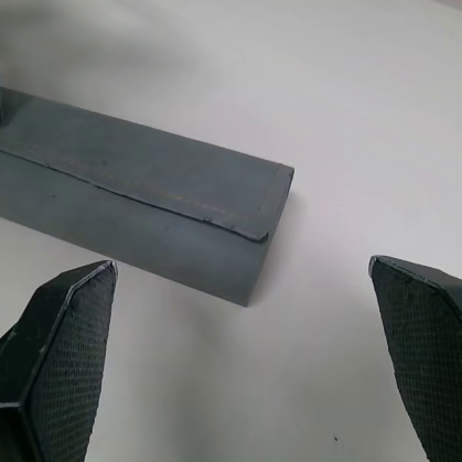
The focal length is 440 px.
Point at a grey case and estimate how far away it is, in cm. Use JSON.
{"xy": [186, 210], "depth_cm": 16.2}
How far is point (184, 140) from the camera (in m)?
0.187
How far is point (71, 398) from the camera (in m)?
0.071
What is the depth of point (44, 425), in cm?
6.2
